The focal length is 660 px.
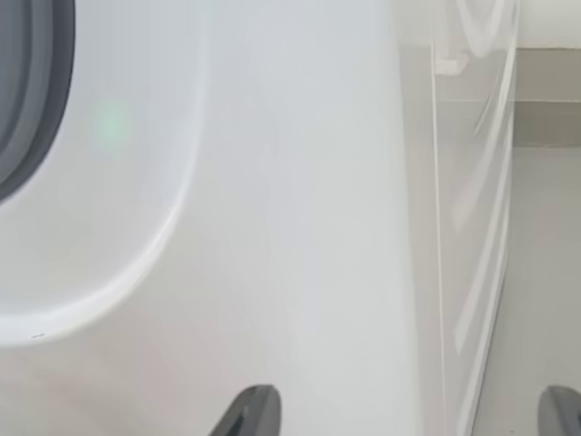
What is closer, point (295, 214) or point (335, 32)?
point (335, 32)

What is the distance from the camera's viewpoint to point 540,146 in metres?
1.05

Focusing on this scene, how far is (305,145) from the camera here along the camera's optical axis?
0.890 ft

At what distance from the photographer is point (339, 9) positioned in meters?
0.24

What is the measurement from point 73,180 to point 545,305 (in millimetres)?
544

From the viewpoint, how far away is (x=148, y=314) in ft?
1.18

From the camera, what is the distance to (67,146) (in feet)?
1.13

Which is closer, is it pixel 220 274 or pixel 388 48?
pixel 388 48

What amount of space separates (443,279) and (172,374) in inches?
6.44

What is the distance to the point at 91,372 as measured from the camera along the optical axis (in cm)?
40.5

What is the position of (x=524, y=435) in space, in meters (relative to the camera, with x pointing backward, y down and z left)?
(-0.557, 0.196, -0.212)

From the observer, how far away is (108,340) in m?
0.38

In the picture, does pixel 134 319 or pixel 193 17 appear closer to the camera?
pixel 193 17

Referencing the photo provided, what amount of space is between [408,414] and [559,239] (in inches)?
22.32

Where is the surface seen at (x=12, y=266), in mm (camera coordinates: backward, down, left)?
(-410, 31, 162)

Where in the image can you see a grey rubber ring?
(36, 88)

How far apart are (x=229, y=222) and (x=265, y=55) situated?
0.08 metres

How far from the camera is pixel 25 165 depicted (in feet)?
1.20
